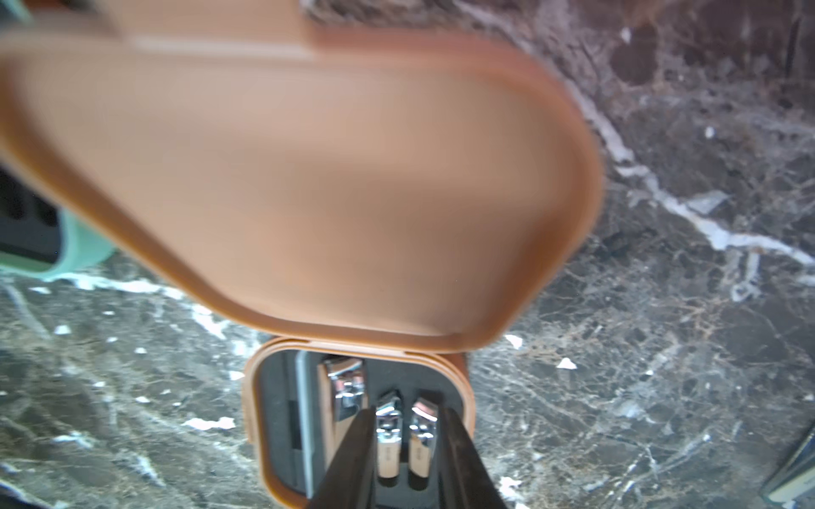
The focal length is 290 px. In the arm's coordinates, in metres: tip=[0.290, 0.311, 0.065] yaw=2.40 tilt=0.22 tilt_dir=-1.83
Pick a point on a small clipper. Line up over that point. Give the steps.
Small clipper: at (389, 409)
Where the gripper would land: (413, 365)
Gap right in the image ≈ -0.011 m
Gap up in the image ≈ -0.024 m
Image right, in the arm's axes = (cos(yaw), sin(yaw)) = (cos(2.40), sin(2.40)) = (-0.737, 0.675)
Image up, in the arm's axes = (-sin(yaw), cos(yaw)) = (-0.675, -0.737)
Move = gap right × image right + gap up × image up = -0.011 × (-0.737, 0.675) + (-0.024) × (-0.675, -0.737) = (0.024, 0.010) m
Target = tip + move = (0.290, 0.311) + (0.024, 0.010) = (0.314, 0.321) m
Distance to move = √(0.024² + 0.010²) = 0.026 m
Lined up before moving (within 0.02 m)? 0.026 ≥ 0.02, so no
